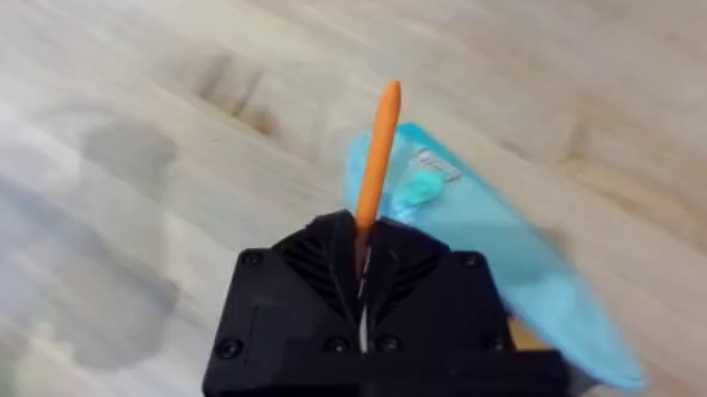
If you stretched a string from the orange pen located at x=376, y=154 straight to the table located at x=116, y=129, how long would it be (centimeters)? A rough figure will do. 27 cm
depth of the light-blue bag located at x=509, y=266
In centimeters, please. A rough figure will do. 25 cm
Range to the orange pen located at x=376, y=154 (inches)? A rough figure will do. 8 in
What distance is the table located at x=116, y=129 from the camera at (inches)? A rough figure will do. 14 in
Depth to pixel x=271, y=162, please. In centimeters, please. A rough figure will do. 36 cm
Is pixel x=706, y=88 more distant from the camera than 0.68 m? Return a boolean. false
